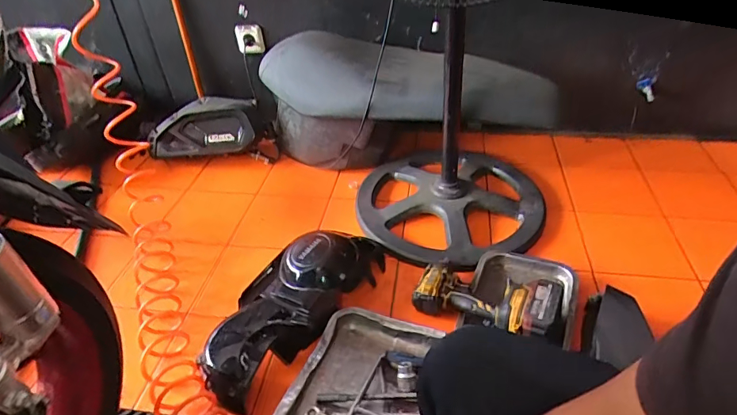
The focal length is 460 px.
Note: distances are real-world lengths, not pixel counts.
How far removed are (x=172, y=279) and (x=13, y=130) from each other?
809mm

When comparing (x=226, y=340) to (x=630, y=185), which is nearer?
(x=226, y=340)

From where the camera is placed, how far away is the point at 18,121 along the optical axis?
131.3 centimetres

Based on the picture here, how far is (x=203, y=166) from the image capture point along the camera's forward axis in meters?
1.392

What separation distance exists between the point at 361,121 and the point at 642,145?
2.694 feet

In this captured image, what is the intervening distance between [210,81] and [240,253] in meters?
0.761

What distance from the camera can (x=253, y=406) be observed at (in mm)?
741

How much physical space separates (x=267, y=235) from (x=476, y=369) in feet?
2.837

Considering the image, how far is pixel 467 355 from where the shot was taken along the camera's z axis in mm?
438

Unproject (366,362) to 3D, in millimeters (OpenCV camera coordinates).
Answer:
(-3, 273, 809)

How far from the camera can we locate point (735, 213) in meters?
1.339

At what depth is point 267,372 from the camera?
0.795 m

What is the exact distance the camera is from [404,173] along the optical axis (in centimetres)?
124.7

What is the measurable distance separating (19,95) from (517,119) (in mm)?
1347

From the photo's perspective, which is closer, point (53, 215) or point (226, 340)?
point (53, 215)

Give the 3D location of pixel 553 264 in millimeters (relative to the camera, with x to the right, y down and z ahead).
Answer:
(381, 117, 946)

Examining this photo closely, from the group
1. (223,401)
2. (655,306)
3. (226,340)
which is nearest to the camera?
(223,401)

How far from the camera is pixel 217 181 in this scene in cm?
142.9

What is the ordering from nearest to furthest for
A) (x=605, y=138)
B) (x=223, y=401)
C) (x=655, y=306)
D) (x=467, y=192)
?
(x=223, y=401), (x=655, y=306), (x=467, y=192), (x=605, y=138)

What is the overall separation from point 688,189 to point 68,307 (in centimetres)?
153.9

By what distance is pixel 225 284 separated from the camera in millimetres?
1000

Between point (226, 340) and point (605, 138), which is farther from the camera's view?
point (605, 138)

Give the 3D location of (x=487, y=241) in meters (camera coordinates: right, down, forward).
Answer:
(0.301, 0.087, 1.157)
